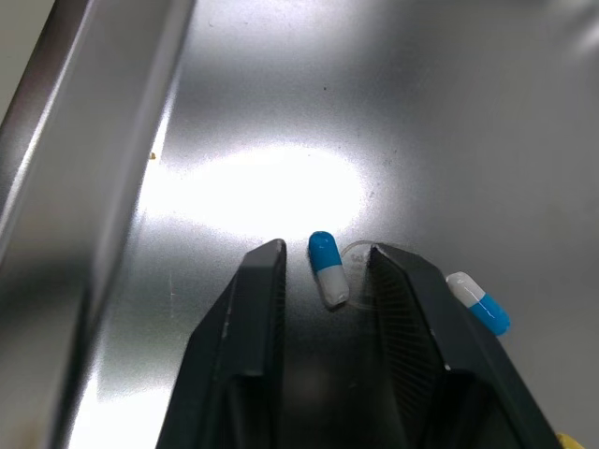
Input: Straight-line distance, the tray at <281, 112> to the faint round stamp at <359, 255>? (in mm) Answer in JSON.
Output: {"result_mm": 54}
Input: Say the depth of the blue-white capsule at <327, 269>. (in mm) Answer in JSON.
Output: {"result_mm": 99}
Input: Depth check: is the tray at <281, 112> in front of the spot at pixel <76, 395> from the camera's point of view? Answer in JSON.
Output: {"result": false}
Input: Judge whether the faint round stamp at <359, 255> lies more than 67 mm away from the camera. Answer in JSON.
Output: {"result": true}
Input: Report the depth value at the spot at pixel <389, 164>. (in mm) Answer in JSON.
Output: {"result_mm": 118}
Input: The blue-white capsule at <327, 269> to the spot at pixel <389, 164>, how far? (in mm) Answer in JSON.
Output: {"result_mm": 44}
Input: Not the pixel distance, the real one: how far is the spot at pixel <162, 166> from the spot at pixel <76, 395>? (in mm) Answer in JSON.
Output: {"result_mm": 65}
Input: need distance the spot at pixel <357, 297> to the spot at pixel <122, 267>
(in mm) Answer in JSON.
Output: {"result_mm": 67}
